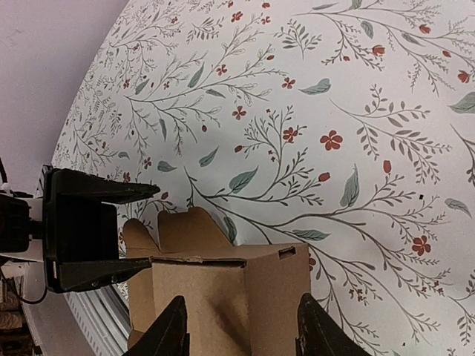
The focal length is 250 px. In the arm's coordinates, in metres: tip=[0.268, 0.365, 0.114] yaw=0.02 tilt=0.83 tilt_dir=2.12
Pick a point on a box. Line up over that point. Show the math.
Box: at (241, 291)
Spot straight below the gripper: (246, 304)
Error right in the image ≈ 0.000 m
Error up in the image ≈ 0.006 m
Image right, in the arm's axes = (cos(yaw), sin(yaw)) = (cos(0.02), sin(0.02)) = (1.000, 0.020)
Image up, in the arm's axes = (-sin(yaw), cos(yaw)) = (-0.020, 1.000)
Move = error right * image right + error up * image up = 0.000 * (1.000, 0.020) + 0.006 * (-0.020, 1.000) = (0.000, 0.006) m
New position = tip + move = (0.268, 0.365) + (0.000, 0.006) = (0.268, 0.371) m
Distance to move = sqrt(0.000^2 + 0.006^2) = 0.006 m
Lined up to begin with (within 0.02 m)? 0.006 < 0.02, so yes
